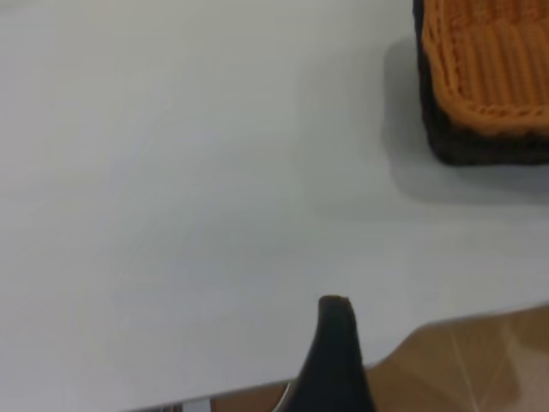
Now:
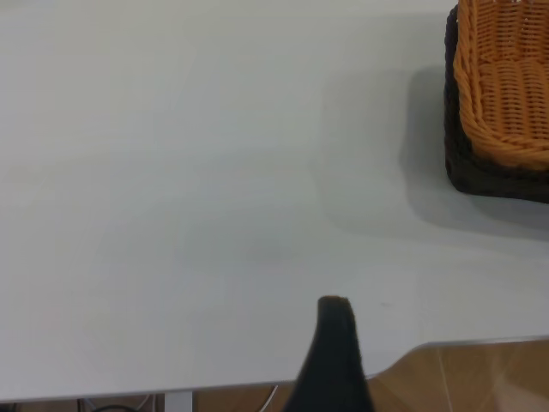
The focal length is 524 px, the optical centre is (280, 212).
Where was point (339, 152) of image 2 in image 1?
[318, 139]
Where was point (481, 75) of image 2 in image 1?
[454, 42]
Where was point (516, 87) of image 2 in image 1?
[491, 51]
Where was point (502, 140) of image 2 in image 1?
[479, 110]
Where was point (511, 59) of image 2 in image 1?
[483, 22]
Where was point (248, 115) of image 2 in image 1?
[222, 112]
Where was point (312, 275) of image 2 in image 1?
[304, 268]
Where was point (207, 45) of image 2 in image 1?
[172, 45]
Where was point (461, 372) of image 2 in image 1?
[472, 342]
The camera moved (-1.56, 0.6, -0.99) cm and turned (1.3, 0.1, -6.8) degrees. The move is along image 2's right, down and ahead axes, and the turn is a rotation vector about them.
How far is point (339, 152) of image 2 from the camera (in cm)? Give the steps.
Same point in image 1: (318, 139)
Lens distortion: small
Corrected for the turn = (318, 139) rotated by (-1.3, -0.1, 6.8) degrees = (325, 156)
Disparity in x = 325 - 339 = -14 px
Pixels from centre = 325 - 280 = 45 px
Depth = (focal length * move right - pixels from centre * move ahead) / disparity = (524 * (-1.56) - 45 * (-0.99)) / (-14) = (-817.44 - (-44.55)) / (-14) = -772.89 / (-14) = 55.2 cm
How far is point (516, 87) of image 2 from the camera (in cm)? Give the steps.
Same point in image 1: (491, 51)
Lens distortion: small
Corrected for the turn = (491, 51) rotated by (-1.3, -0.1, 6.8) degrees = (505, 90)
Disparity in x = 505 - 516 = -11 px
Pixels from centre = 505 - 280 = 225 px
Depth = (focal length * move right - pixels from centre * move ahead) / disparity = (524 * (-1.56) - 225 * (-0.99)) / (-11) = (-817.44 - (-222.75)) / (-11) = -594.69 / (-11) = 54.1 cm
